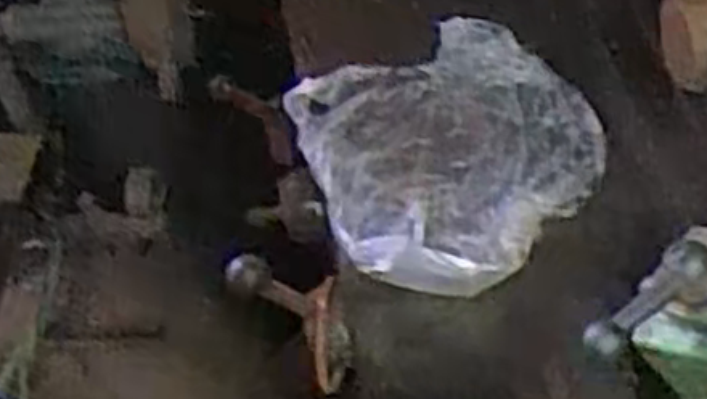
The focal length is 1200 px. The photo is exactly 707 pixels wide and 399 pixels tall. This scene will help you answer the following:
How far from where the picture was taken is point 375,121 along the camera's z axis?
874 mm

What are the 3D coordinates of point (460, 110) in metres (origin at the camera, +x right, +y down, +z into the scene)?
(0.079, -0.066, 0.889)

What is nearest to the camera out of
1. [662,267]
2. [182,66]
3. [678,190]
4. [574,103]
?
[662,267]

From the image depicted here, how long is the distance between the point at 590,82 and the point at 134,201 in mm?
521

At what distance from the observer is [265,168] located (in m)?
1.120

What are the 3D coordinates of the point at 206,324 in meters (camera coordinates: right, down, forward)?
(-0.142, 0.121, 1.188)

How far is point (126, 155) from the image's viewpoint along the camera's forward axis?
118.2 centimetres

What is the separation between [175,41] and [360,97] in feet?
0.985

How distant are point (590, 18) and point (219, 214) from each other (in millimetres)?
474

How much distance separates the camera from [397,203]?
0.827 meters

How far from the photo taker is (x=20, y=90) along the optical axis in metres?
1.183

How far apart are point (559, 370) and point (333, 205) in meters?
0.190

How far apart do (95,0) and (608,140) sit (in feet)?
1.721

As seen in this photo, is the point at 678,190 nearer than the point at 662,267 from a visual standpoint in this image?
No

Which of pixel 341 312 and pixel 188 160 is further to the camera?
pixel 188 160

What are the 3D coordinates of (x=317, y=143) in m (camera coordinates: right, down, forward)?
(-0.026, -0.040, 0.867)

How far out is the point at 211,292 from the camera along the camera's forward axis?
118.8 cm

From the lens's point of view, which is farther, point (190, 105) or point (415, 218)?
point (190, 105)

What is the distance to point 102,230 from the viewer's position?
1.207 metres

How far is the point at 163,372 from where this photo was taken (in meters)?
1.194

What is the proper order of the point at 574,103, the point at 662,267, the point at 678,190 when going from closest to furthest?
the point at 662,267 → the point at 678,190 → the point at 574,103

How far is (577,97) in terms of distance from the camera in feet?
2.863

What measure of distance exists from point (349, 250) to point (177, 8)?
0.424 m
